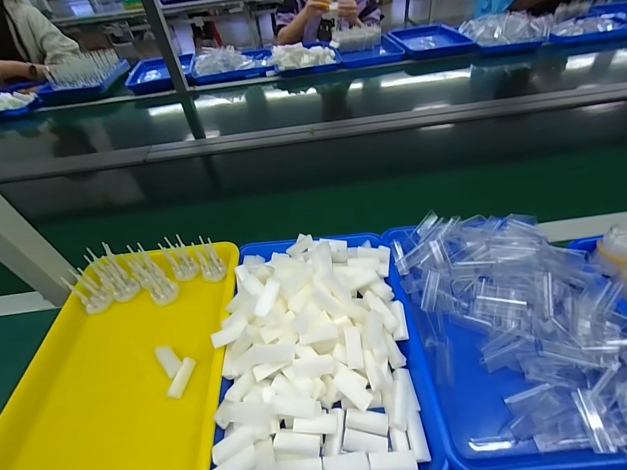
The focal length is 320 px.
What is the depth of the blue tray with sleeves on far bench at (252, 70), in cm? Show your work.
Endpoints: (187, 77), (274, 67)
Physical span ~ 35.0 cm
Span in pixels = sqrt((274 - 187)**2 + (77 - 67)**2) = 88 px
Distance = focal length * physical span / span in pixels = 320 * 35.0 / 88 = 127.3 cm
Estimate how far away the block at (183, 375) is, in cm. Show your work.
Endpoints: (190, 358), (172, 398)
Physical span ~ 5.4 cm
Span in pixels = sqrt((190 - 172)**2 + (398 - 358)**2) = 44 px
Distance = focal length * physical span / span in pixels = 320 * 5.4 / 44 = 39.3 cm
